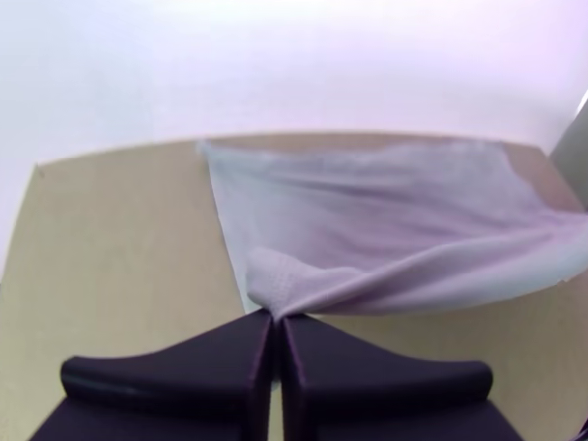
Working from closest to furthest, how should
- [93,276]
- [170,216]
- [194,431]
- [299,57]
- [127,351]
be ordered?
1. [194,431]
2. [127,351]
3. [93,276]
4. [170,216]
5. [299,57]

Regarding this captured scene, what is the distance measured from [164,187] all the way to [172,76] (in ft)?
0.523

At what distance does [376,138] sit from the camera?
1.717ft

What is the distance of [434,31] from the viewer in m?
0.415

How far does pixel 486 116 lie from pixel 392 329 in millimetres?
588

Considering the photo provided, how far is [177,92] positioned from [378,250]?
1.155ft

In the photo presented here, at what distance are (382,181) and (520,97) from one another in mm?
521

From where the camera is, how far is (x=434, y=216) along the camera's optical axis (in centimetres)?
41.4

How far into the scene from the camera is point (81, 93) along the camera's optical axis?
0.341 meters

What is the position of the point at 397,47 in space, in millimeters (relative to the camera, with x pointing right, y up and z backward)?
(171, 284, -433)

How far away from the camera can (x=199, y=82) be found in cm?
40.3

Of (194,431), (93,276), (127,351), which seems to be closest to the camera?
(194,431)

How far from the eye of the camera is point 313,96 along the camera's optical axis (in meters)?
0.477

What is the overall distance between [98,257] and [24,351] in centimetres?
15.0

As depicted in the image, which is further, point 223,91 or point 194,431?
point 223,91

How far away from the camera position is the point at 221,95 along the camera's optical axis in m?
0.429

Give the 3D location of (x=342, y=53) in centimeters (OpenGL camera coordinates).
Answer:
(7.6, 25.6, -42.5)

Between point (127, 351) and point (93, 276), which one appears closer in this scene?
point (127, 351)

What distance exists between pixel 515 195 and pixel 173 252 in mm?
617

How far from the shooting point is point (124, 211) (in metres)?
0.355

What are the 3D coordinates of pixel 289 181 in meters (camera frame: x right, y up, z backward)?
(-0.007, 0.053, -0.425)

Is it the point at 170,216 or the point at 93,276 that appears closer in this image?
the point at 93,276

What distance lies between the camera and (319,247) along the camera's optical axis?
36.6 centimetres
